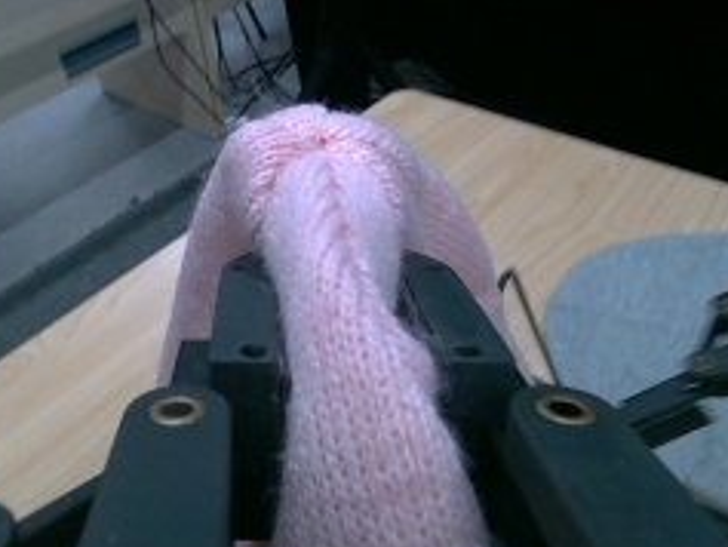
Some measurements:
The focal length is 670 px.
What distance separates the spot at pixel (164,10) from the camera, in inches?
Roughly 60.3 in
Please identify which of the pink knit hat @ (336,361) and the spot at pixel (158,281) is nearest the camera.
The pink knit hat @ (336,361)
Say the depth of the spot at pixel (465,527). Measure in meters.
Roughly 0.072 m
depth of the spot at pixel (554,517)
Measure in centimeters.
Roughly 6.4 cm
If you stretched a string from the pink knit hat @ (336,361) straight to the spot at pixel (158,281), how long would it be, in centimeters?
Roughly 49.9 cm
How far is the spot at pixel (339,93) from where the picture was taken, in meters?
Roughly 1.613 m
